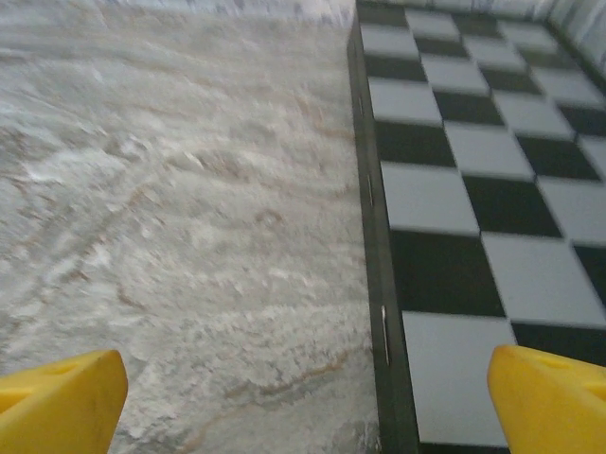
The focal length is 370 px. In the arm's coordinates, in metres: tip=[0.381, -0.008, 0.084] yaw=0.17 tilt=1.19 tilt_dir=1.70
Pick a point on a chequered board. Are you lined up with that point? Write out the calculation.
Chequered board: pixel (473, 189)
Where the gripper would land if lowered vertically: (291, 428)
Gap right in the image ~ 0.080 m
Gap up in the image ~ 0.091 m
Image right, in the arm's axes = (cos(yaw), sin(yaw)) = (cos(0.17), sin(0.17)) = (0.986, 0.169)
Image up, in the arm's axes = (-sin(yaw), cos(yaw)) = (-0.169, 0.986)
Move = gap right * image right + gap up * image up = 0.080 * (0.986, 0.169) + 0.091 * (-0.169, 0.986) = (0.064, 0.103) m
Target = tip + move = (0.381, -0.008) + (0.064, 0.103) = (0.445, 0.095) m
Length of the move = sqrt(0.064**2 + 0.103**2) = 0.121 m
Lined up (within 0.02 m)? 0.121 >= 0.02, so no
